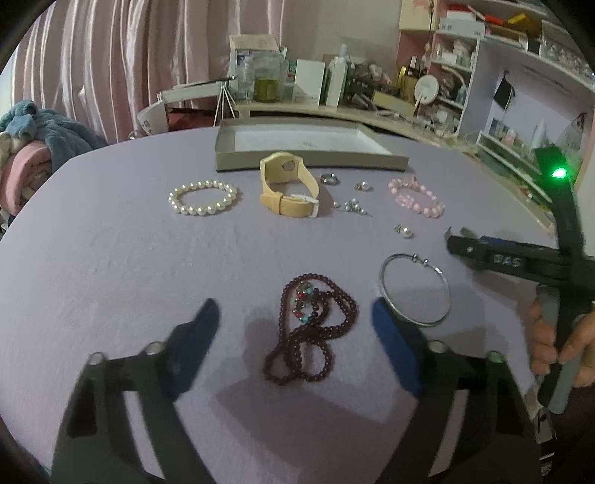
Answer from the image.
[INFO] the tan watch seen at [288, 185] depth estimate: 25.8 cm
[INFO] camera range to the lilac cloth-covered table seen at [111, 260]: 15.3 cm
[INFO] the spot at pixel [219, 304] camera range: 14.3 cm
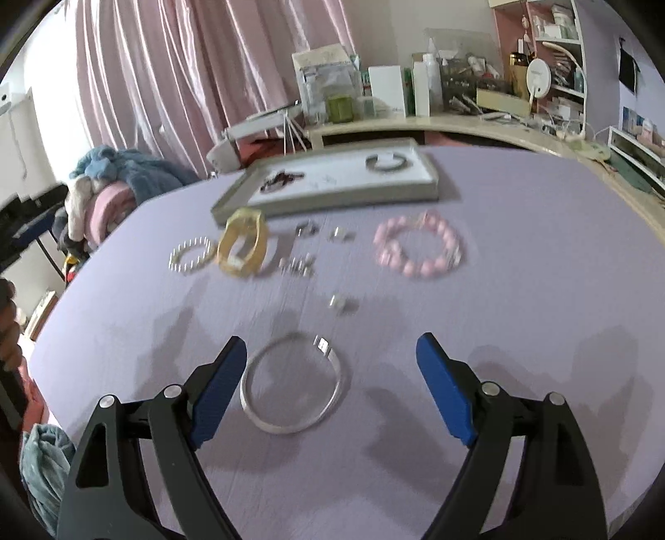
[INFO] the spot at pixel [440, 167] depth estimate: 34.7 cm
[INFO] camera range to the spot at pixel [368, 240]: 24.6 cm
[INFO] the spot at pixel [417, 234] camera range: 23.6 cm
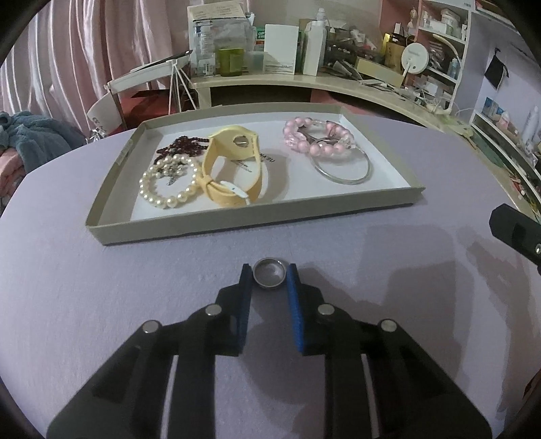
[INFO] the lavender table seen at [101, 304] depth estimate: 10.4 cm
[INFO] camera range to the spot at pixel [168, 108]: 46.6 cm
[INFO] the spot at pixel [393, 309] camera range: 11.2 cm
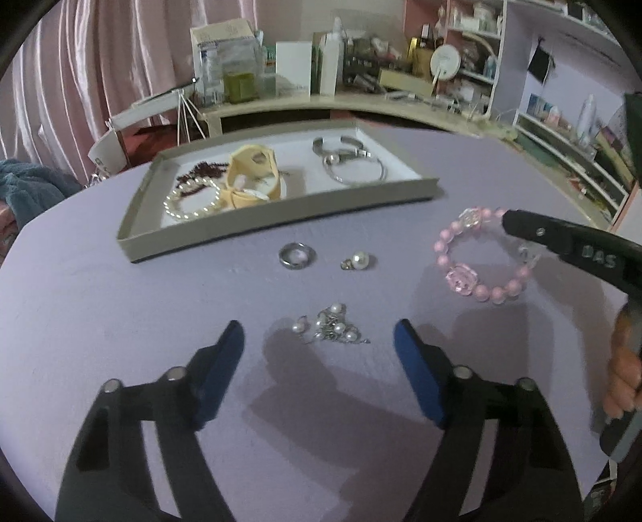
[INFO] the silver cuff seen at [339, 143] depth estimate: 31.2 cm
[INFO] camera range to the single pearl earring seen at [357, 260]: 16.4 cm
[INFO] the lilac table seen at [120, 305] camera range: 13.8 cm
